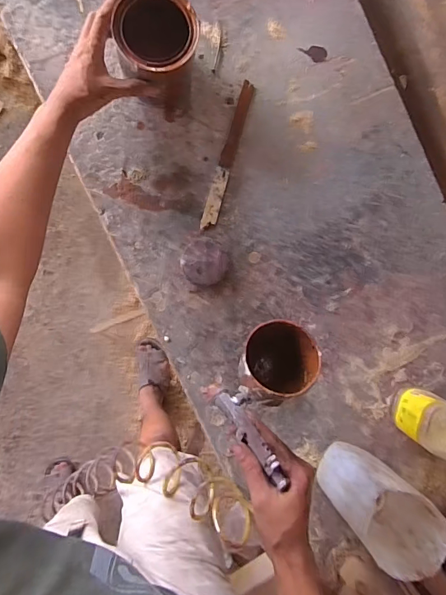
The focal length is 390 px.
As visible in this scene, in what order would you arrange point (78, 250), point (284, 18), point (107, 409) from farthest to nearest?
point (107, 409) > point (78, 250) > point (284, 18)

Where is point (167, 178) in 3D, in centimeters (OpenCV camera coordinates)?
(-9.1, -19.5, 60.4)

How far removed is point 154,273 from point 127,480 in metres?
0.478

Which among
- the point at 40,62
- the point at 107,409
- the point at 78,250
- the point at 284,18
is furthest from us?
the point at 107,409

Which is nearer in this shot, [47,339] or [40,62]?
[40,62]

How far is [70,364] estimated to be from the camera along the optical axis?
140.1cm

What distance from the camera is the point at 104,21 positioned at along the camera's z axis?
444 mm

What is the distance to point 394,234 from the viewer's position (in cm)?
68.1

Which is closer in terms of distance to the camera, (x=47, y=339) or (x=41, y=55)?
(x=41, y=55)

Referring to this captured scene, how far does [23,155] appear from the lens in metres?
0.399

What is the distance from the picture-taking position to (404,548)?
2.106 ft

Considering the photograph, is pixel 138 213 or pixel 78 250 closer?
pixel 138 213

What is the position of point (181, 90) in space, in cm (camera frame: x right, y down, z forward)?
(-6.7, -33.4, 58.6)

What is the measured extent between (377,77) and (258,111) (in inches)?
8.54

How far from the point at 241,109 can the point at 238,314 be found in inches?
13.29

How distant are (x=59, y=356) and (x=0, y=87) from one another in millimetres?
986

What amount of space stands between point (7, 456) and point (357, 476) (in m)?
1.230

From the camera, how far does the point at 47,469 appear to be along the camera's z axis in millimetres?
1430

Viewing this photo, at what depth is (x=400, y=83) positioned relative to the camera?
0.749m

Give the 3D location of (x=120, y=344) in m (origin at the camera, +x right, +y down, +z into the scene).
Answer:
(-0.379, 0.162, 1.418)

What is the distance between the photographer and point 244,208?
63.2 centimetres

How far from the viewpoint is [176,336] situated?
2.089ft

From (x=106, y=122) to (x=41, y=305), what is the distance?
0.879m
